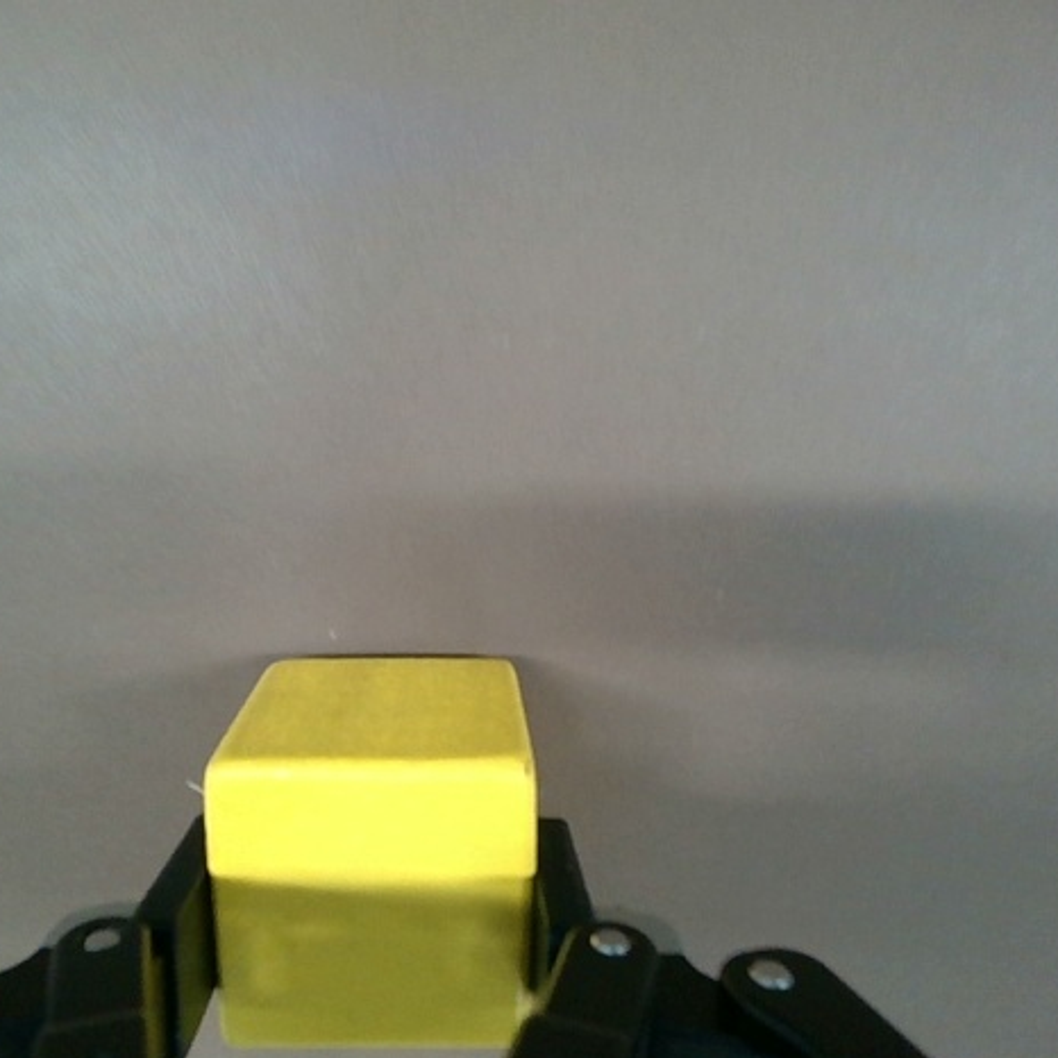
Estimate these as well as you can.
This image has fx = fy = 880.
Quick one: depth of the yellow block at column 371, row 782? I'd say 0.128 meters.
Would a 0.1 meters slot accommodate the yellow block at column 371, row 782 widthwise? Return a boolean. true
